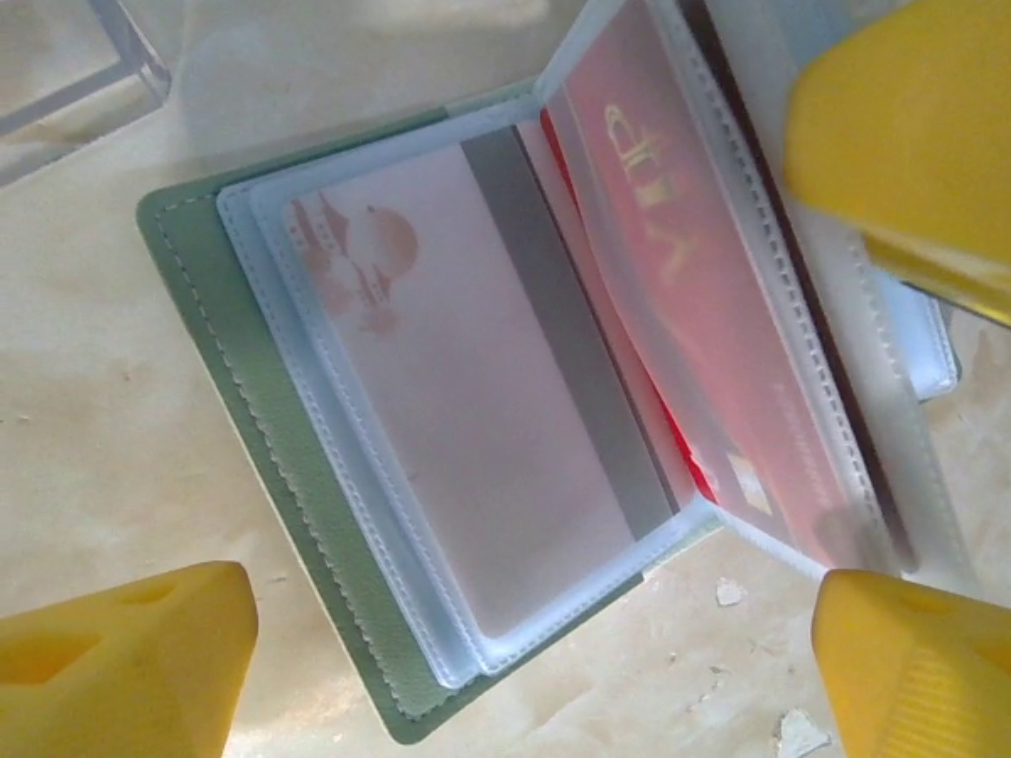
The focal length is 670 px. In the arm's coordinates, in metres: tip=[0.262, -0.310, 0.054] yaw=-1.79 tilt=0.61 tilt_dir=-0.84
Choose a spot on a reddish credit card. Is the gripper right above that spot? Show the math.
Reddish credit card: at (654, 176)
Going straight down, the gripper lands at: (474, 551)
Error right in the picture: about 0.017 m
Error up in the picture: about 0.062 m
Picture right, in the arm's axes = (cos(yaw), sin(yaw)) = (cos(-1.79), sin(-1.79)) = (-0.217, -0.976)
Picture up, in the arm's axes = (-sin(yaw), cos(yaw)) = (0.976, -0.217)
Move = error right * picture right + error up * picture up = 0.017 * (-0.217, -0.976) + 0.062 * (0.976, -0.217) = (0.057, -0.030) m
Target = tip + move = (0.262, -0.310) + (0.057, -0.030) = (0.319, -0.340) m
Length of the move = sqrt(0.057^2 + (-0.030)^2) = 0.064 m
Lined up (within 0.02 m)? 0.064 >= 0.02, so no
